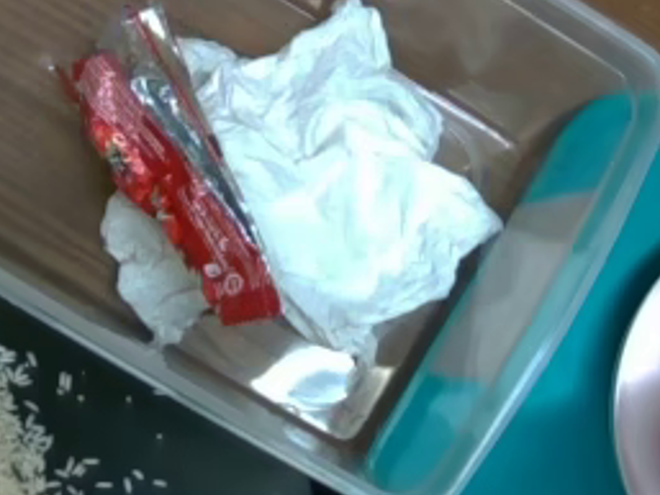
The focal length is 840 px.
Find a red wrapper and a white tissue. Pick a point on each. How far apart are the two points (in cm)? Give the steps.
Red wrapper: pixel (127, 80), depth ≈ 32.3 cm
White tissue: pixel (371, 219), depth ≈ 34.8 cm
Difference in the image plane ≈ 11.2 cm
Depth difference = 34.8 - 32.3 = 2.5 cm
Distance = sqrt(difference in the image plane^2 + depth difference^2) = sqrt(11.2^2 + 2.5^2) = 11.5 cm
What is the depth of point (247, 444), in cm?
36.5
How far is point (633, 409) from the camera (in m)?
0.36
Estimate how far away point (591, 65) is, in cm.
30.1
